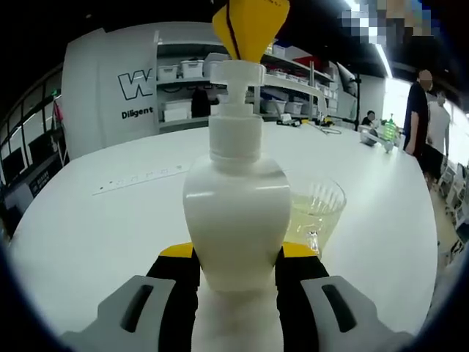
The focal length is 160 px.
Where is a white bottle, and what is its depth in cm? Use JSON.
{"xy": [237, 190], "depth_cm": 7.3}
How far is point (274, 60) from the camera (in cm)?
227.4
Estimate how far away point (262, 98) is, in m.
2.943
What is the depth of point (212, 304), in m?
0.110
